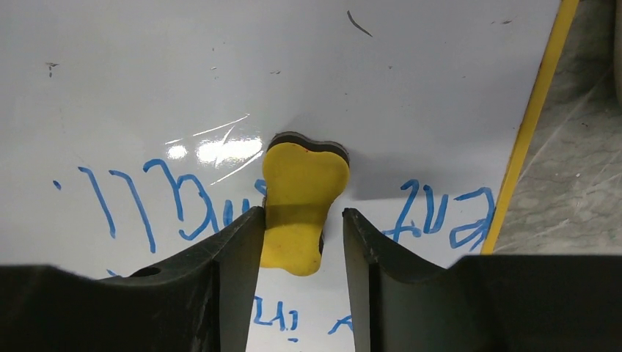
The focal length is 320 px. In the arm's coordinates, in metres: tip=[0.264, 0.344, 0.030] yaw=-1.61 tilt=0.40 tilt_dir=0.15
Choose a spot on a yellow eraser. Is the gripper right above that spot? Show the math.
Yellow eraser: at (305, 163)
Spot straight below the gripper: (304, 214)
Gap right in the picture ~ 0.001 m
Gap up in the picture ~ 0.026 m
Picture right, in the arm's axes = (cos(yaw), sin(yaw)) = (cos(-1.61), sin(-1.61)) = (-0.039, -0.999)
Picture up, in the arm's axes = (-sin(yaw), cos(yaw)) = (0.999, -0.039)
Move = gap right * picture right + gap up * picture up = 0.001 * (-0.039, -0.999) + 0.026 * (0.999, -0.039) = (0.026, -0.002) m
Goal = tip + move = (0.264, 0.344) + (0.026, -0.002) = (0.290, 0.342) m
Length of the move = sqrt(0.026**2 + (-0.002)**2) = 0.026 m
Lined up (within 0.02 m)? 0.026 >= 0.02, so no
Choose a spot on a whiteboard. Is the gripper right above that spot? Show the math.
Whiteboard: at (154, 88)
Spot straight below the gripper: (304, 214)
Gap right in the picture ~ -0.067 m
Gap up in the picture ~ 0.054 m
Picture right, in the arm's axes = (cos(yaw), sin(yaw)) = (cos(-1.61), sin(-1.61)) = (-0.039, -0.999)
Picture up, in the arm's axes = (-sin(yaw), cos(yaw)) = (0.999, -0.039)
Move = gap right * picture right + gap up * picture up = -0.067 * (-0.039, -0.999) + 0.054 * (0.999, -0.039) = (0.057, 0.065) m
Goal = tip + move = (0.264, 0.344) + (0.057, 0.065) = (0.321, 0.409) m
Length of the move = sqrt(0.057**2 + 0.065**2) = 0.086 m
Lined up (within 0.02 m)? 0.086 >= 0.02, so no
